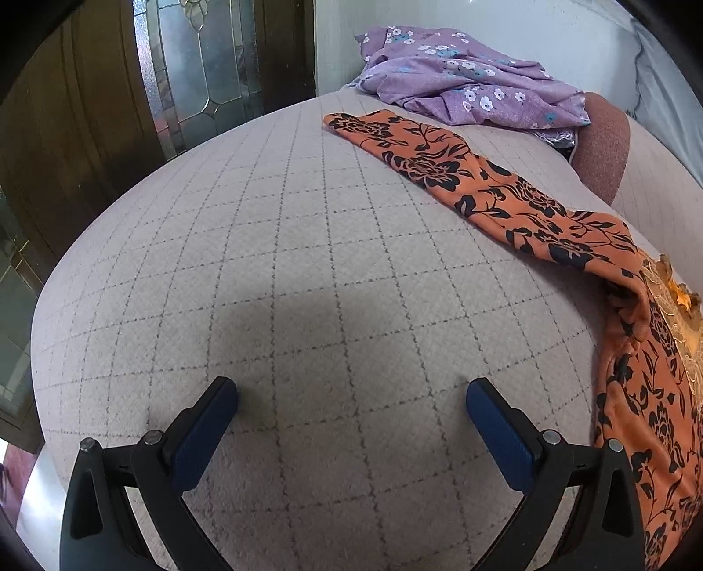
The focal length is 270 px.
Operator: I want to know how far the spot at 495,208 is from the camera. Measure in centimetres. Answer in a sentence.
Robot: The camera is 19.9 cm from the spot at 495,208.
Operator: Less than 30 cm between the lens and the spot at 336,317?
Robot: yes
Operator: whether the spot at 269,134 is farther from the viewer than the spot at 157,131
Robot: no
Operator: For the log: distance between the spot at 157,131 and the spot at 329,286? Measure in centimetres. Tell me briefly.
Robot: 72.2 cm
